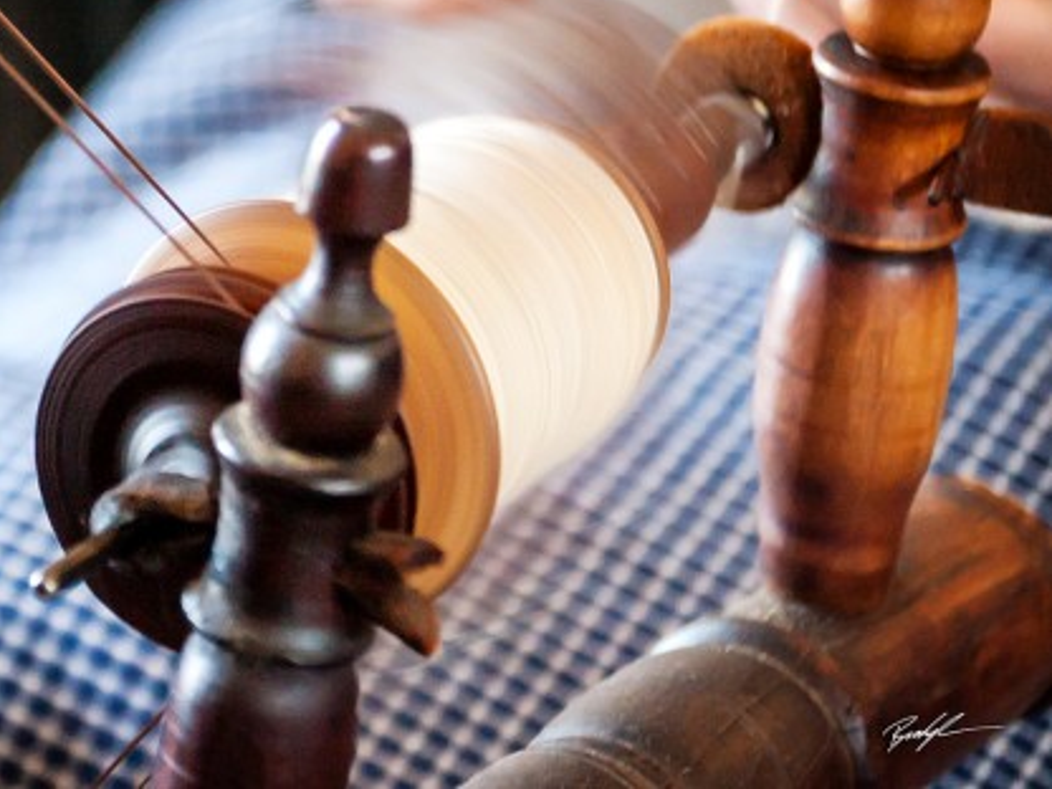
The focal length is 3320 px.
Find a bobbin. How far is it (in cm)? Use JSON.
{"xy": [428, 297], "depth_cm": 55.3}
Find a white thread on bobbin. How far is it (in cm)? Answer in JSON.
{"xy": [491, 309], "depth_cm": 56.1}
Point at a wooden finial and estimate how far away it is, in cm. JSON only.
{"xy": [883, 221], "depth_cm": 60.1}
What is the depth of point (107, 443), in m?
0.546
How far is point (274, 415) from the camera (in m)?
0.485
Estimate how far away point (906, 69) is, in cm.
59.3
